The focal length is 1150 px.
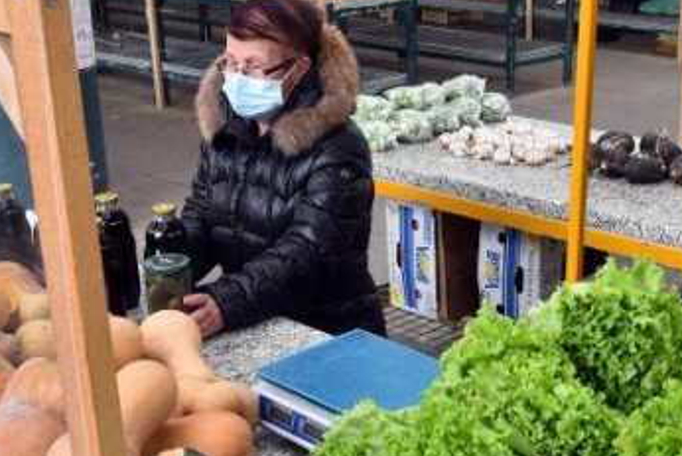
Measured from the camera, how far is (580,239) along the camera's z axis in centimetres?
322

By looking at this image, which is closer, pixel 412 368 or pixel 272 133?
pixel 412 368

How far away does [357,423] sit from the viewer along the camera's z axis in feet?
5.28

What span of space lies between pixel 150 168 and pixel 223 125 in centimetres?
566

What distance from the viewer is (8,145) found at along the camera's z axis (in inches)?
56.8

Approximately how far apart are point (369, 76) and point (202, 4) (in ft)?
6.41

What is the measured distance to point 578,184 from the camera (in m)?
3.17

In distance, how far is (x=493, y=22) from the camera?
15458mm

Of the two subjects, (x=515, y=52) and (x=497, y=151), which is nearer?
(x=497, y=151)

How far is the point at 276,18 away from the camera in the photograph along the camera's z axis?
3.19 m

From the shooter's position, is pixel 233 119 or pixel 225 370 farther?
pixel 233 119

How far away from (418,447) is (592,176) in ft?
11.1

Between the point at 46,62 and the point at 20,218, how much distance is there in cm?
49

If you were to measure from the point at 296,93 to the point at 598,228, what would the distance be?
1440mm

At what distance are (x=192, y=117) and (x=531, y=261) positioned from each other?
21.0 ft

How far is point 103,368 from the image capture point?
1417mm

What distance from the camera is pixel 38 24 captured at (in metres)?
1.27

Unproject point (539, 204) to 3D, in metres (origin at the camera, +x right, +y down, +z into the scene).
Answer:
(0.76, -0.09, 4.36)

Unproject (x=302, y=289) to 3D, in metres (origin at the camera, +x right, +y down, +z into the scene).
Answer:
(-0.10, 0.17, 3.22)

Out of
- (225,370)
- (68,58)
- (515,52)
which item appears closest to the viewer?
(68,58)

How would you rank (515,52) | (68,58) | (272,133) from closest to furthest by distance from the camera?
(68,58), (272,133), (515,52)

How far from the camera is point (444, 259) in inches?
193

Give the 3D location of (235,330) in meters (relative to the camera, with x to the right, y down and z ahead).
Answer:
(-0.26, 0.26, 2.95)
